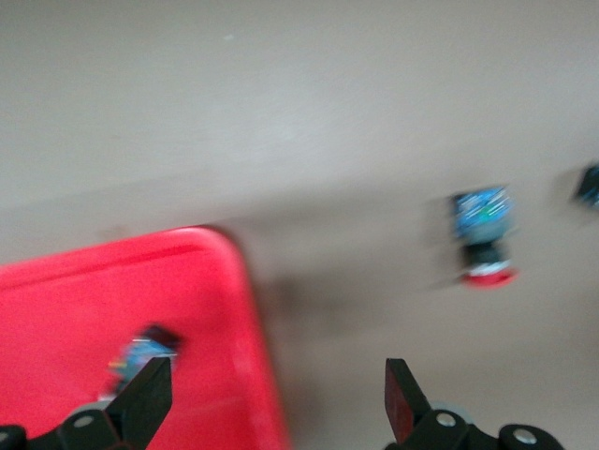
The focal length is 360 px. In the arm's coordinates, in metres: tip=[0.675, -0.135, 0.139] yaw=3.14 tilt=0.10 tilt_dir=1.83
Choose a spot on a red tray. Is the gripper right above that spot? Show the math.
Red tray: pixel (73, 307)
Where the gripper would land: (285, 270)
Gap right in the picture ≈ -0.181 m
Gap up in the picture ≈ -0.026 m
Picture right, in the arm's axes = (cos(yaw), sin(yaw)) = (cos(3.14), sin(3.14)) = (-1.000, 0.002)
Picture up, in the arm's axes = (-sin(yaw), cos(yaw)) = (-0.002, -1.000)
Move = gap right × picture right + gap up × picture up = -0.181 × (-1.000, 0.002) + (-0.026) × (-0.002, -1.000) = (0.181, 0.026) m
New position = tip + move = (0.675, -0.135) + (0.181, 0.026) = (0.856, -0.109) m
Distance to move = √(0.181² + 0.026²) = 0.183 m
Lined up (within 0.02 m)? 0.183 ≥ 0.02, so no
